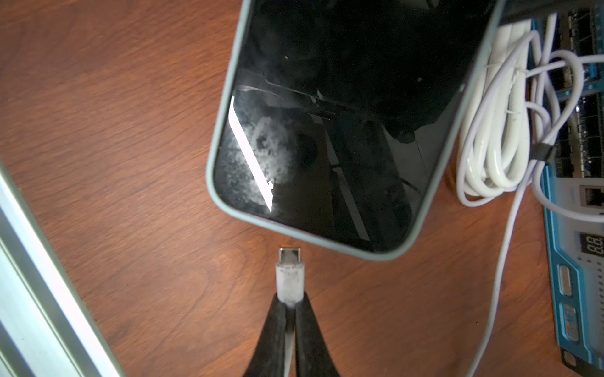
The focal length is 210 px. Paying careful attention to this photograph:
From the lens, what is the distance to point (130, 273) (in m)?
0.134

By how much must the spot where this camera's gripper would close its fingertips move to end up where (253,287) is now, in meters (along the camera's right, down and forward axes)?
(-0.030, 0.015, 0.052)

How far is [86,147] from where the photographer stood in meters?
0.126

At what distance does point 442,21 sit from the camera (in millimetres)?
68

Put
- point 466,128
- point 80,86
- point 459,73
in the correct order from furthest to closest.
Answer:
point 466,128 → point 80,86 → point 459,73

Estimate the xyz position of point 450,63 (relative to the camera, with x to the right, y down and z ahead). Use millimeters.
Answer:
(51, -38, 70)

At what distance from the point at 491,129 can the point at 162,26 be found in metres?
0.220

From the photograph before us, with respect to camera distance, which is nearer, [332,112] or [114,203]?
[332,112]

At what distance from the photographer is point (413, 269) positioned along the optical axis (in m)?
0.169

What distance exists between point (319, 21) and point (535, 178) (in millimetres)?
212

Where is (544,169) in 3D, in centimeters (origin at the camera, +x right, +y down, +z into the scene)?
(21.9, -1.4, 18.5)

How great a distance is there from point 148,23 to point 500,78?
22.1cm

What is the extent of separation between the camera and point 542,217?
0.190 metres

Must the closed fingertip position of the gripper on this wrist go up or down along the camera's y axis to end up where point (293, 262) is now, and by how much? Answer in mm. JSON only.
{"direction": "up", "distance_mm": 24}

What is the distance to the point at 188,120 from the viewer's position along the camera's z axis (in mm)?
136

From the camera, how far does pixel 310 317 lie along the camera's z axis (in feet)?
0.260

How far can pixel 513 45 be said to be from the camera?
13.7cm

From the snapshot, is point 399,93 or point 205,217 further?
point 205,217

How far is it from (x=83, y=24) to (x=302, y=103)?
14.9 cm

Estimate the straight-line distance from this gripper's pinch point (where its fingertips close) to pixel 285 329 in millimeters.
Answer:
28

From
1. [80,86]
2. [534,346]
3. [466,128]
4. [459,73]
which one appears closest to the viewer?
[459,73]

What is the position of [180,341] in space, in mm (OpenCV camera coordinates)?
(-76, 96, 140)

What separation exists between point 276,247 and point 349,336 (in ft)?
0.285

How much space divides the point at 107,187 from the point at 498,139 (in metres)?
0.252

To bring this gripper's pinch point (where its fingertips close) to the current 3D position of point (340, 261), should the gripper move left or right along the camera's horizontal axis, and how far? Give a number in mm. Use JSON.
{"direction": "right", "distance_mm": 33}

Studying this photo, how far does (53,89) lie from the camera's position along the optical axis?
0.401ft

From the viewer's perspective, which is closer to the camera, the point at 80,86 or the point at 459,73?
the point at 459,73
